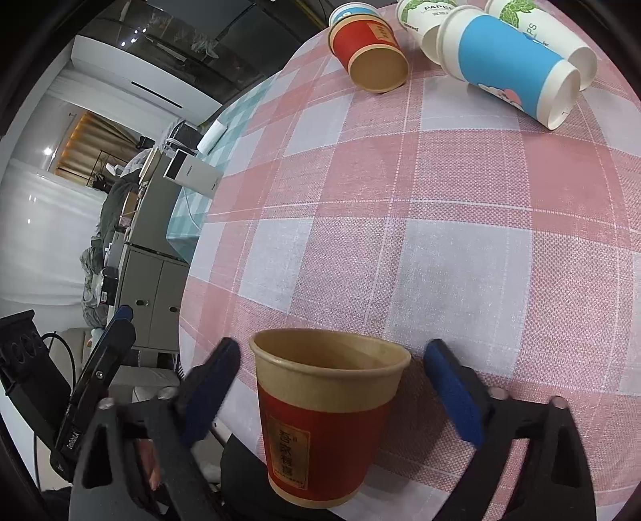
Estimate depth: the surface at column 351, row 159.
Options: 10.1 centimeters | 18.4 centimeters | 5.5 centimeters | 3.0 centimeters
18.4 centimeters
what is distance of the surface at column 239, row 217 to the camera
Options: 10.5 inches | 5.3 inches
10.5 inches
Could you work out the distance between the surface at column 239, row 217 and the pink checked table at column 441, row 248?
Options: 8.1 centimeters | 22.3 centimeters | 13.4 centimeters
22.3 centimeters
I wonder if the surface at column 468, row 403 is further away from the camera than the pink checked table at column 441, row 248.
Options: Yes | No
No
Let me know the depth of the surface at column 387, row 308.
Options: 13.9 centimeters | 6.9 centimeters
13.9 centimeters
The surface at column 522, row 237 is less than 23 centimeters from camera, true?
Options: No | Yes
Yes
